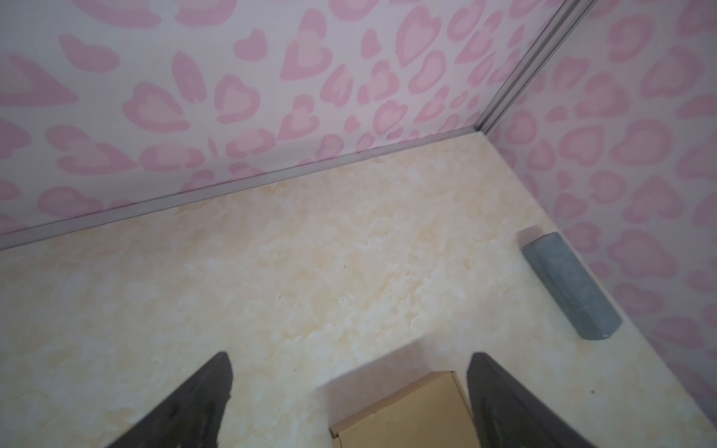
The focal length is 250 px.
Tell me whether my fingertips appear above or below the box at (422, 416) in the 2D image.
above
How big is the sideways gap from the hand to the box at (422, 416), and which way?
right by 8.1 centimetres
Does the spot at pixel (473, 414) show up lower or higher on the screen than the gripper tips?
lower
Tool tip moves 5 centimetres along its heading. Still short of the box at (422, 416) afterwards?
yes
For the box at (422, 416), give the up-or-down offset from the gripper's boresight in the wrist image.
down by 20.8 centimetres
